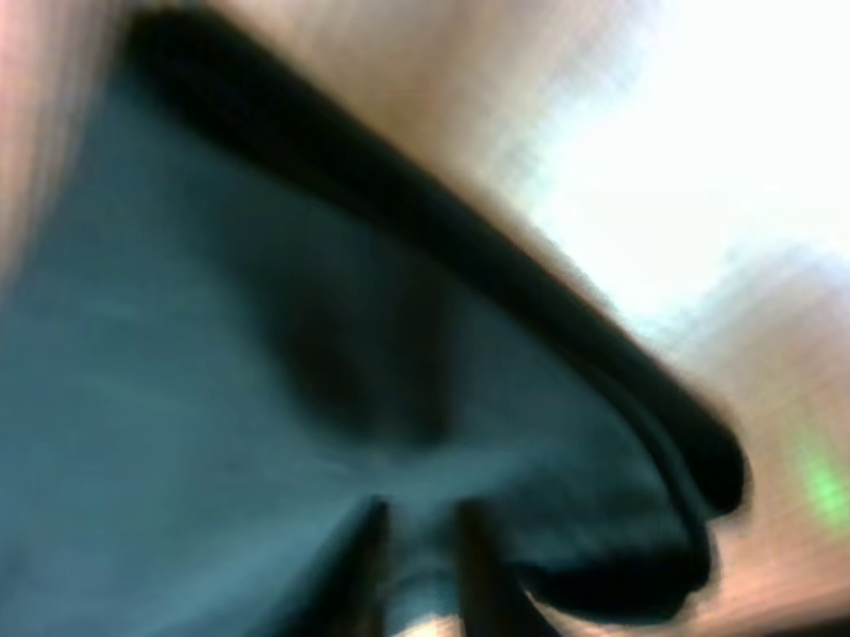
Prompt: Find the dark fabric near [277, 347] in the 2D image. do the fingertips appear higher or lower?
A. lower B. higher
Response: A

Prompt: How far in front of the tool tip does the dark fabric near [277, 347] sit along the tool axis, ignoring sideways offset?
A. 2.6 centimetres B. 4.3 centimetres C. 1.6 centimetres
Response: A

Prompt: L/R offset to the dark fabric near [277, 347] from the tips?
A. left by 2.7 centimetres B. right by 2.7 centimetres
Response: A

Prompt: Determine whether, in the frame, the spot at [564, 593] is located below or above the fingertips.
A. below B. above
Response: A

